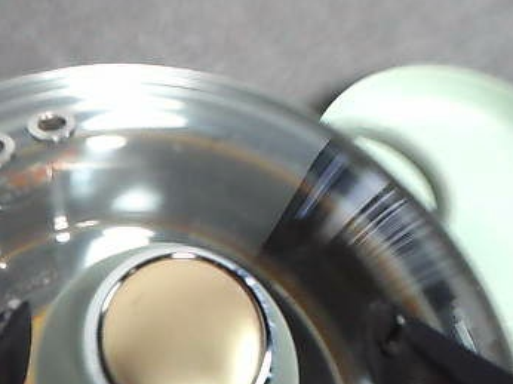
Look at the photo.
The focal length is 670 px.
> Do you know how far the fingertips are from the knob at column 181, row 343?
1.0 in away.
